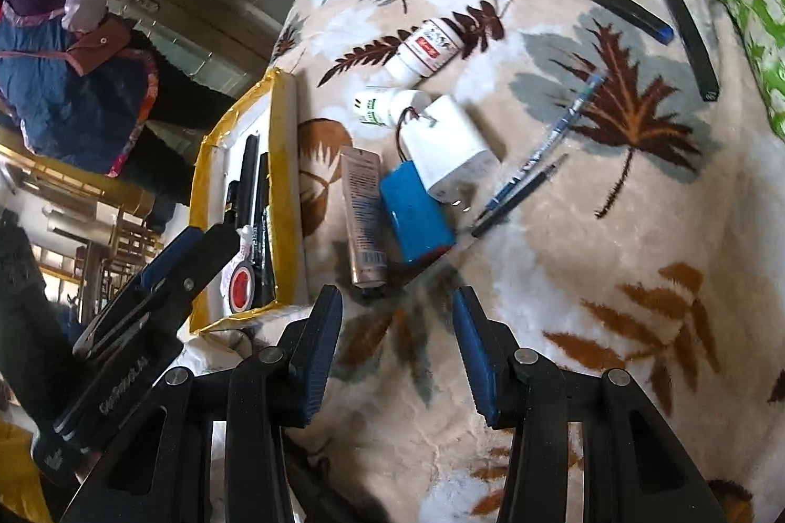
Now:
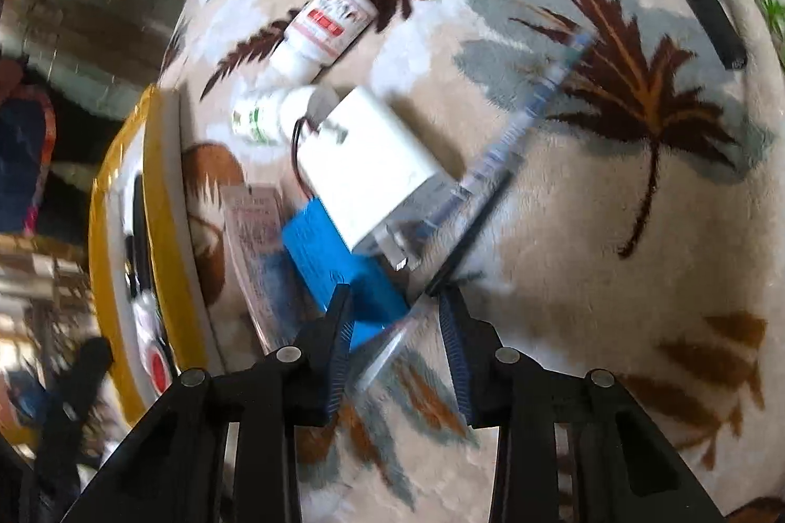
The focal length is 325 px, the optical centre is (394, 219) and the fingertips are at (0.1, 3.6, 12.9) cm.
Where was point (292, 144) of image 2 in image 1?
[397, 126]
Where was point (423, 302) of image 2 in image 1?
[466, 236]
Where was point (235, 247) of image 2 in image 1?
[345, 189]
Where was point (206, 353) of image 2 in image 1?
[297, 272]
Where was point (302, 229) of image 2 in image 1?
[395, 182]
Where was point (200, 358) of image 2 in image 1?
[292, 275]
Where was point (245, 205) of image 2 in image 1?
[356, 161]
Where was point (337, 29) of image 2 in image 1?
[435, 53]
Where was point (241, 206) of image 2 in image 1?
[354, 161]
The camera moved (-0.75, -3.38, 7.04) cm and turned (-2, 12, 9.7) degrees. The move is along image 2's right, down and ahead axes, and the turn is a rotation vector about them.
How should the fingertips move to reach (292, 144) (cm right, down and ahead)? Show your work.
Match in image 1: (397, 126)
Lens distortion: small
With the camera's turn undone = (397, 126) rotated by (2, -12, -9.7) degrees = (311, 118)
Disparity in y = 118 - 144 = -26 px
Pixels from centre = 118 - 219 = -101 px
Depth = (focal length · move down - pixels from centre · move ahead) / disparity = (325 · (-3.38) - (-101) · 7.04) / (-26) = (-1098.5 - (-711.04)) / (-26) = -387.46 / (-26) = 14.9 cm
Right of the camera ≈ -5.0 cm
Down from the camera ≈ -3.6 cm
Offset = (right, down, depth) - fingertips = (-5.0, -3.6, 14.9) - (0.1, 3.6, 12.9) = (-5.1, -7.2, 2.0) cm
If I closed now, would that point be between the fingertips? no
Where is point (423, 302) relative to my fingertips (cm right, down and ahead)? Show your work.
Match in image 1: (466, 236)
Lens distortion: small
With the camera's turn undone = (466, 236) rotated by (2, -12, -9.7) degrees = (398, 218)
Disparity in y = 218 - 302 = -84 px
Pixels from centre = 218 - 219 = -1 px
Depth = (focal length · move down - pixels from centre · move ahead) / disparity = (325 · (-3.38) - (-1) · 7.04) / (-84) = (-1098.5 - (-7.04)) / (-84) = -1091.46 / (-84) = 13.0 cm
Right of the camera = (x - centre x) · depth / focal length = (423 - 394) · 13.0 / 325 = 1.2 cm
Down from the camera = (y - centre y) · depth / focal length = (302 - 219) · 13.0 / 325 = 3.3 cm
Offset = (right, down, depth) - fingertips = (1.2, 3.3, 13.0) - (0.1, 3.6, 12.9) = (1.1, -0.3, 0.1) cm
If I closed now, would that point be between the fingertips? yes
